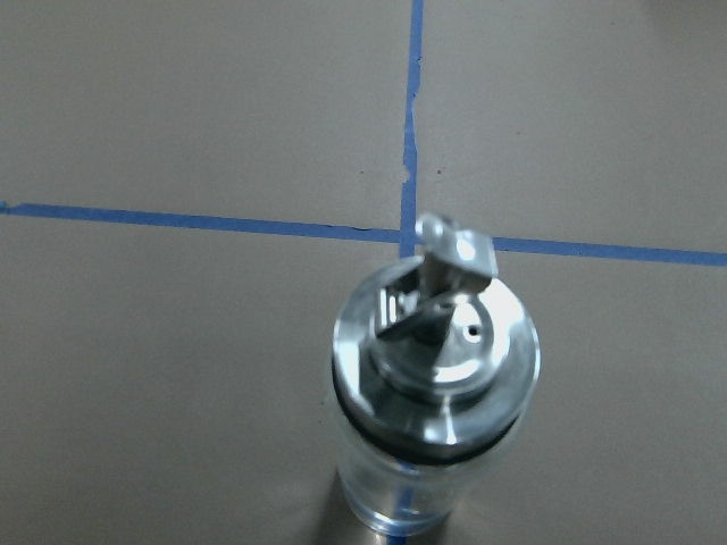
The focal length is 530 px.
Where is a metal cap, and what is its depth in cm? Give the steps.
Pixel: (437, 352)
Opposite edges: (364, 281), (517, 418)
Apparent size = √((517 - 364)² + (418 - 281)²) = 205 px
Physical size ≈ 5.2 cm
Depth = focal length · physical size / apparent size = 530 · 5.2 / 205 = 13.4 cm
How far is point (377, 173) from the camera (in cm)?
37.0
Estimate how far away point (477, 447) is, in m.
0.128
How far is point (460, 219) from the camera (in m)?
0.353
